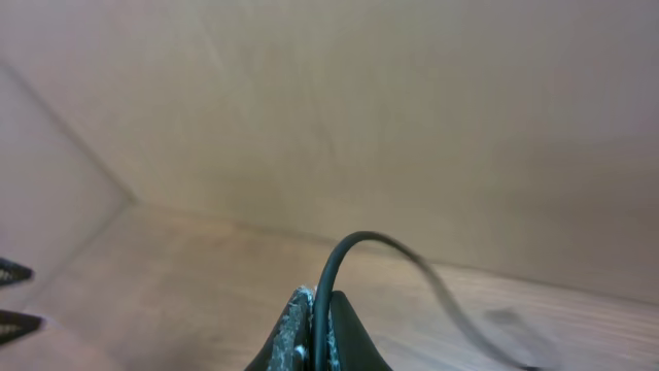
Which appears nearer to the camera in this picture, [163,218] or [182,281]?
[182,281]

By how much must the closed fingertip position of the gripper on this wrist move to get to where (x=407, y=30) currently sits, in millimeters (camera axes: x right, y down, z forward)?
(85, -196, 255)

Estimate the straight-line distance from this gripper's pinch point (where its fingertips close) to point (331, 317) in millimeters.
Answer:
18

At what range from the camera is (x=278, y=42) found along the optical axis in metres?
0.43

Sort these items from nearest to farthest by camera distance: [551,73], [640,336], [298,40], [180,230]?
[551,73], [298,40], [640,336], [180,230]

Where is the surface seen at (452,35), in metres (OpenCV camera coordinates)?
(0.127, -0.149, 0.333)

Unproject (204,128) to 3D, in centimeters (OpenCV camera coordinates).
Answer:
(-23.3, -10.7, 63.7)

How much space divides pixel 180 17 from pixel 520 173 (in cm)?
50.2

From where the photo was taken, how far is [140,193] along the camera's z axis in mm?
1042

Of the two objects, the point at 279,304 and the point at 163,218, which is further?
the point at 163,218

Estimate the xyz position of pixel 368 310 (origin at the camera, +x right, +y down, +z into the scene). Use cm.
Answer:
(7.6, 22.9, 60.4)

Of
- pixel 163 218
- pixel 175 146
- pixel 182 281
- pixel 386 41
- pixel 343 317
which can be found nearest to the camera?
pixel 343 317

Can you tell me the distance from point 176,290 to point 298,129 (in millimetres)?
519

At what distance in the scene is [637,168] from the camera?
0.35 metres

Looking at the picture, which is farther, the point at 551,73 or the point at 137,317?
the point at 137,317

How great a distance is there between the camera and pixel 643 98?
301 mm

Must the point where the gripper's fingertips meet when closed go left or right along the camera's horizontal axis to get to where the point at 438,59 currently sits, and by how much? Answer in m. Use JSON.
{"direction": "right", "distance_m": 0.120}

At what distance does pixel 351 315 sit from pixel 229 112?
1.792ft

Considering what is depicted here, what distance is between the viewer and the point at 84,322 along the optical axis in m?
0.79

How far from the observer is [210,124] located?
0.62 metres

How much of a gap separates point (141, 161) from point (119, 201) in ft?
1.21

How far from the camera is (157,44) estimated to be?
52.8cm

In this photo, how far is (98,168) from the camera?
1067 mm

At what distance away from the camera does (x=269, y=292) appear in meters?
0.70

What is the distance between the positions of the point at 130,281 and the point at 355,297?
0.60 meters

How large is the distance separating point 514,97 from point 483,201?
0.17 meters

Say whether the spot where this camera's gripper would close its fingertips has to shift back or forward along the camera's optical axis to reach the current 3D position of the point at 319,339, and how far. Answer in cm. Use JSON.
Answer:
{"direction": "back", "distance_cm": 2.2}
